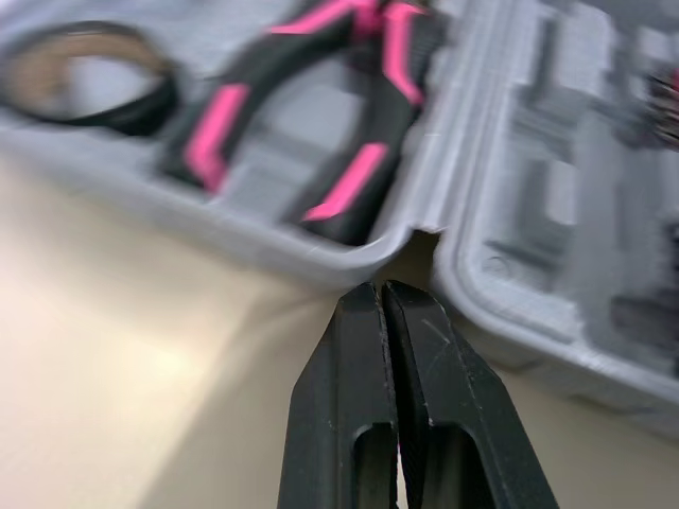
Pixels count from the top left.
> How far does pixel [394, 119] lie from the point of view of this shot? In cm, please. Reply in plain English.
Looking through the camera, pixel [394, 119] is about 10.3 centimetres away.
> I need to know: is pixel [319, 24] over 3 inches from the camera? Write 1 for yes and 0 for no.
1
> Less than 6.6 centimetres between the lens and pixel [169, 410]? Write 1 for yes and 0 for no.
0
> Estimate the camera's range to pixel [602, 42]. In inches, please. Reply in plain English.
From the lens, pixel [602, 42] is about 5.7 inches away.
